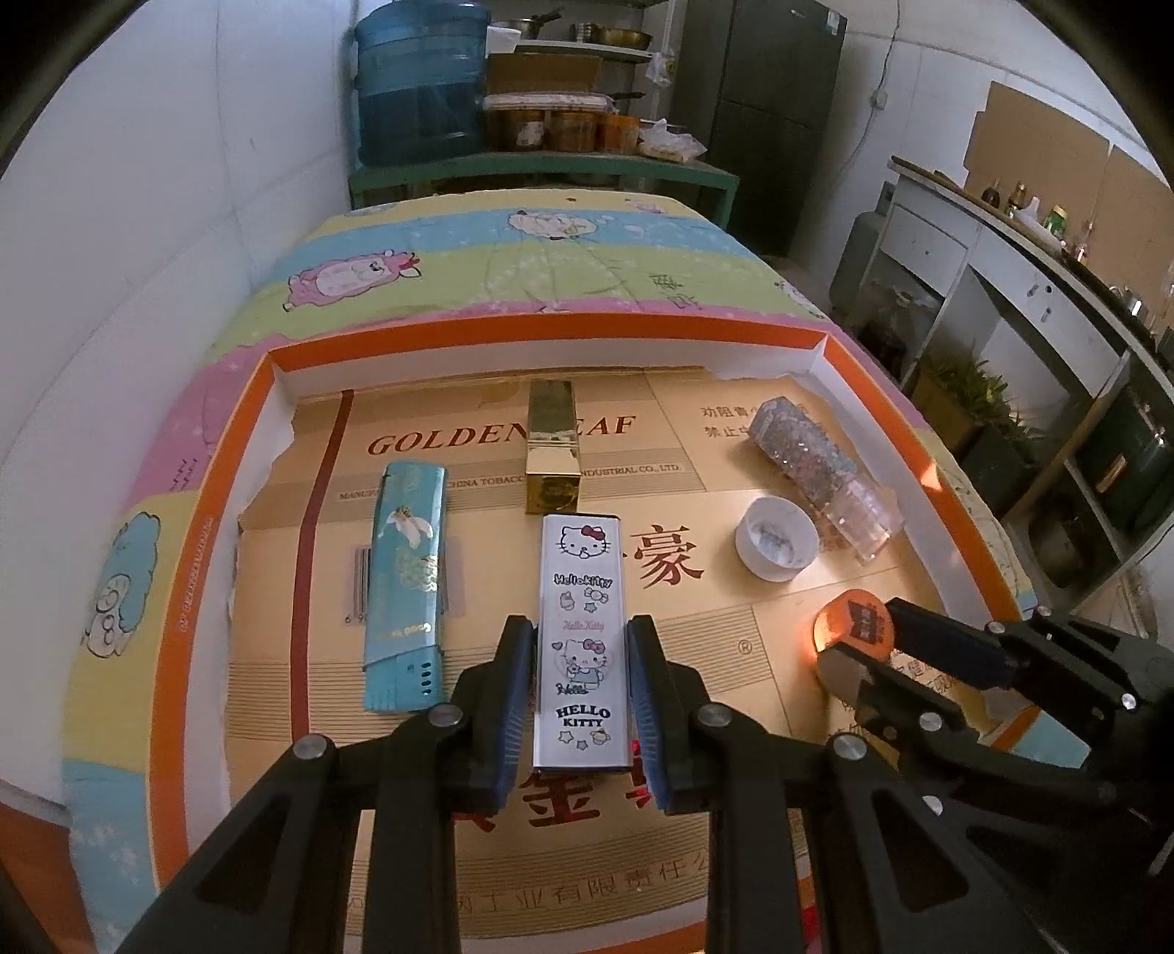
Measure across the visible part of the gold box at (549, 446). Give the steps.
Physical span ≈ 1.7 cm
Endpoints: (527, 446), (578, 446)
Span in the image = 578 − 527 = 51 px
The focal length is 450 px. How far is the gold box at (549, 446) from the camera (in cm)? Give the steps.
Distance = focal length × physical span ÷ span in the image = 450 × 1.7 ÷ 51 = 15.0 cm
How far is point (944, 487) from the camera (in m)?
0.154
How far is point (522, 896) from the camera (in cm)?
8.5
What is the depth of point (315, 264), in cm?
31.1
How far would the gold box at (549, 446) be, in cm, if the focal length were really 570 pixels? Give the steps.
Distance = focal length × physical span ÷ span in the image = 570 × 1.7 ÷ 51 = 19.0 cm
